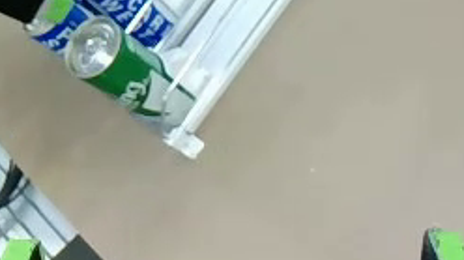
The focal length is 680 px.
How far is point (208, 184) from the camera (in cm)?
59.0
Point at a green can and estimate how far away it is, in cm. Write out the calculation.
Pixel: (105, 57)
Opposite edges: (116, 95), (147, 46)
Span in the image = √((147 - 116)² + (95 - 46)²) = 58 px
Actual span ≈ 4.6 cm
Depth = focal length · actual span / span in the image = 680 · 4.6 / 58 = 53.9 cm
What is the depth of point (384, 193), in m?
0.527
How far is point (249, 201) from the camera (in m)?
0.569
